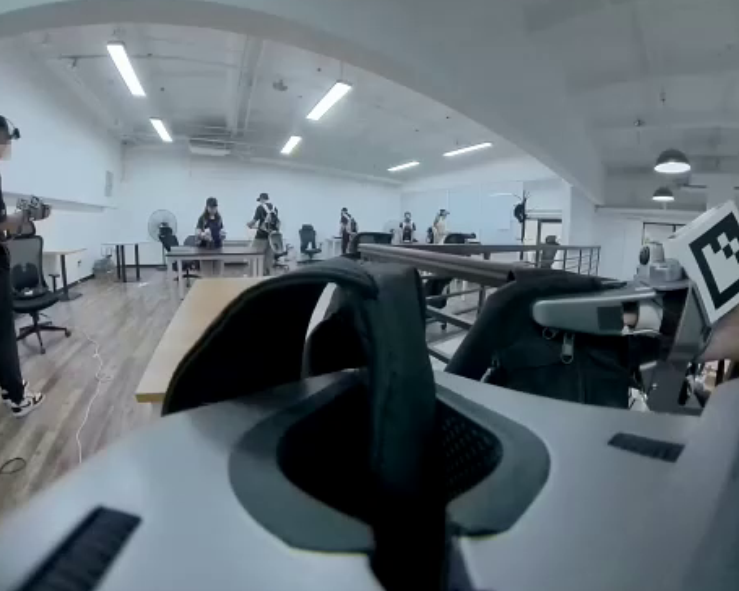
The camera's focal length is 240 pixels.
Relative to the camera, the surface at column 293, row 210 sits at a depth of 643.2 cm.
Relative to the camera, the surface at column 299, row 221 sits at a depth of 660.3 cm.
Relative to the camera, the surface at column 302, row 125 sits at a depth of 530.0 cm.
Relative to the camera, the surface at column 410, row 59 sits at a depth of 112.2 cm.
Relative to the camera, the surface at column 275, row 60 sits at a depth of 263.2 cm.
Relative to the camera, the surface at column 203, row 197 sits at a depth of 522.6 cm.
